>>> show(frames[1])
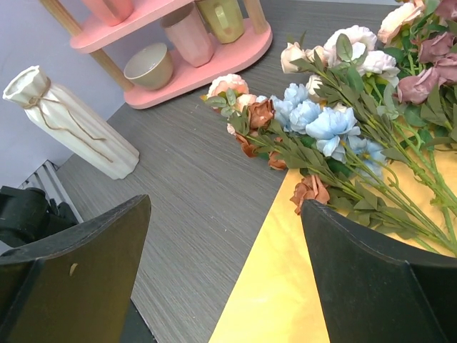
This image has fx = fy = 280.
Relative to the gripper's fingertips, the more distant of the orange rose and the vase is the vase.
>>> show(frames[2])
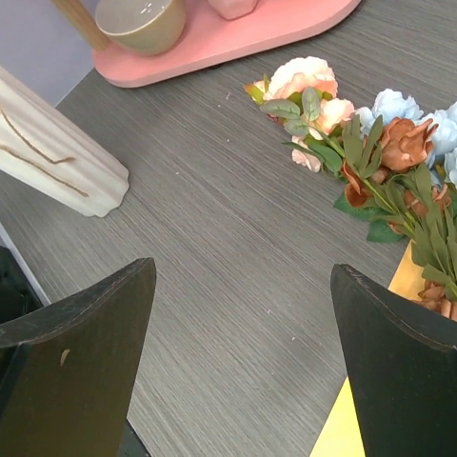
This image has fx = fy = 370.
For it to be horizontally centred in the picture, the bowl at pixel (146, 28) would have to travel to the right.
